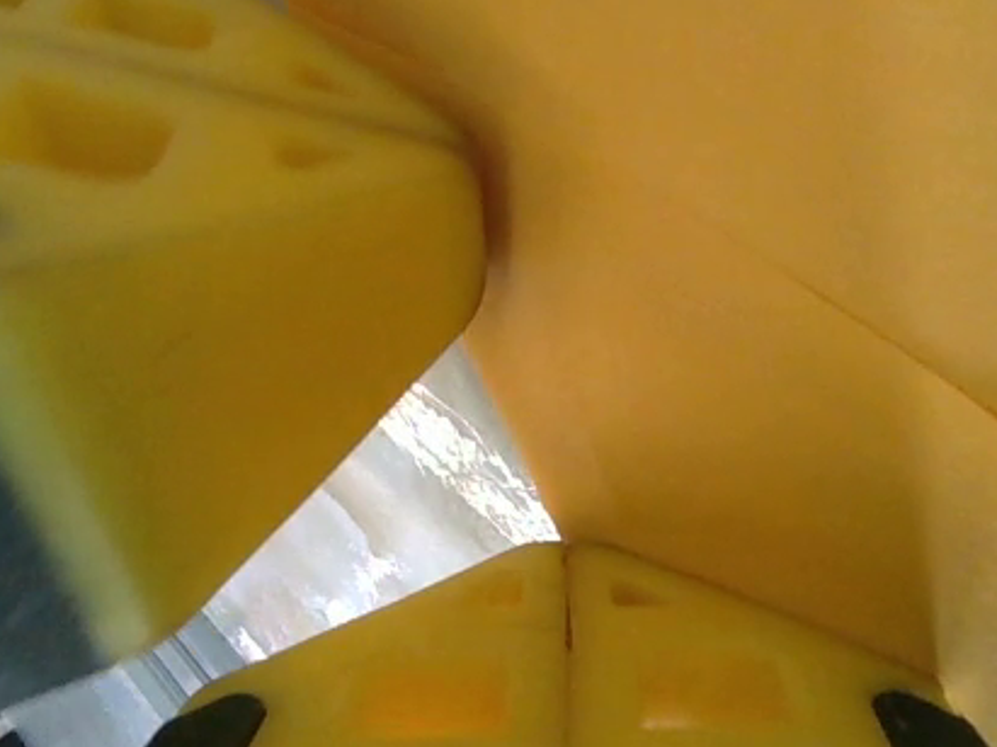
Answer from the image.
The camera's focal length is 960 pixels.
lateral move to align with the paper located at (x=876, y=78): 0.7in right
